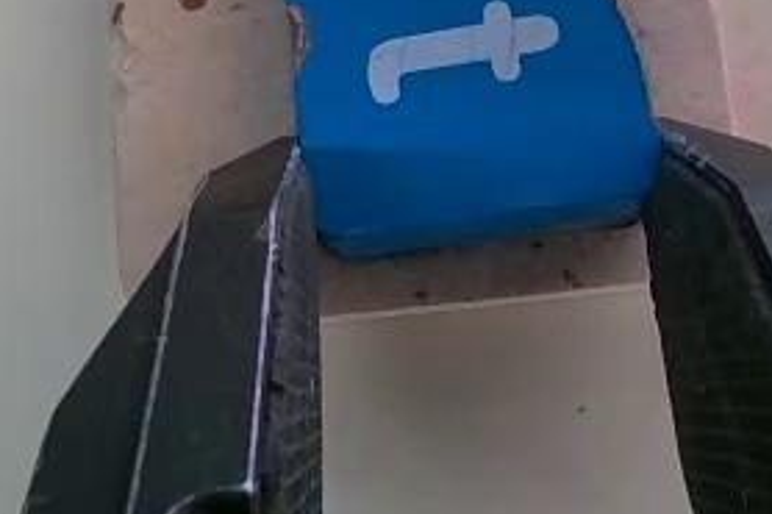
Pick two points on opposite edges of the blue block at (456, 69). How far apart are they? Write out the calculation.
Real size ≈ 3.0 cm
Opposite edges: (296, 92), (632, 44)
Size in pixels = √((632 - 296)² + (92 - 44)²) = 339 px
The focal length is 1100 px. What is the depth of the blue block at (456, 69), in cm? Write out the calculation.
Depth = focal length × real size / size in pixels = 1100 × 3.0 / 339 = 9.7 cm
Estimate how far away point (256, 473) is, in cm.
6.0
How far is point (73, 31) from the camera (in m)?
0.12
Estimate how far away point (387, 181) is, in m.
0.10
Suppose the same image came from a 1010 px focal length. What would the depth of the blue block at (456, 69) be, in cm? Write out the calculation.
Depth = focal length × real size / size in pixels = 1010 × 3.0 / 339 = 8.9 cm
